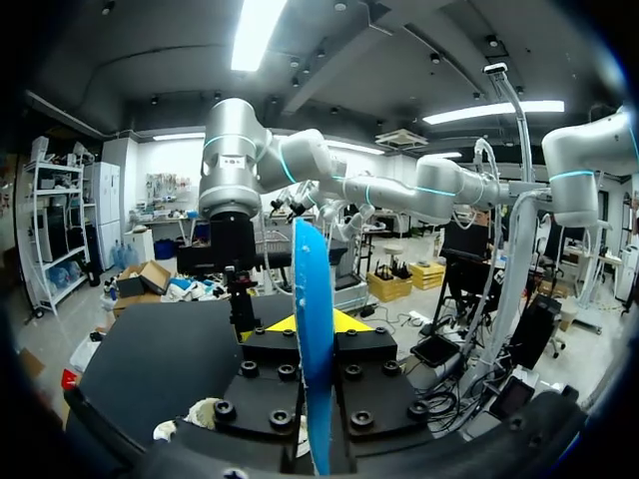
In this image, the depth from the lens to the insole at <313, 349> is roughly 7.3 centimeters.
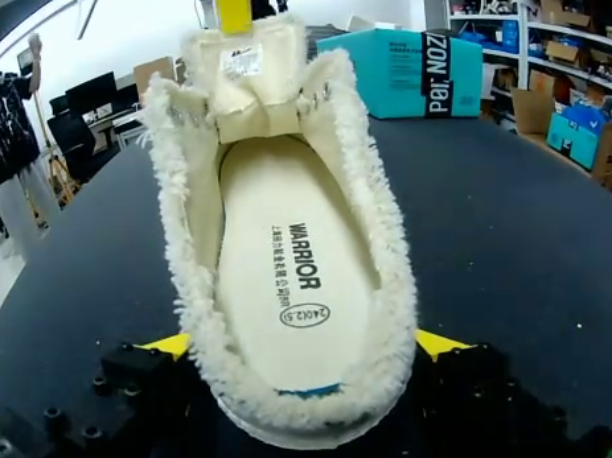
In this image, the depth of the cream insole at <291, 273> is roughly 10.2 centimeters.
